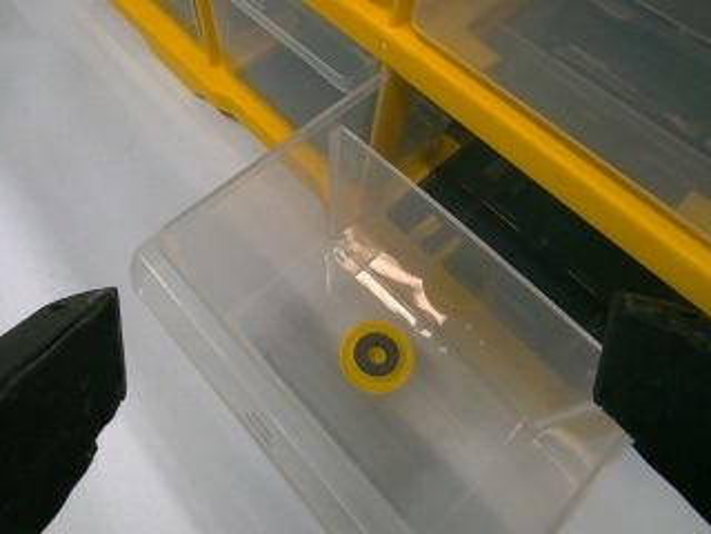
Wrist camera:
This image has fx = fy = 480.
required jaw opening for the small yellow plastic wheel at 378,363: 28 millimetres.
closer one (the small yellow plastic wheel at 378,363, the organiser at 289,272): The small yellow plastic wheel.
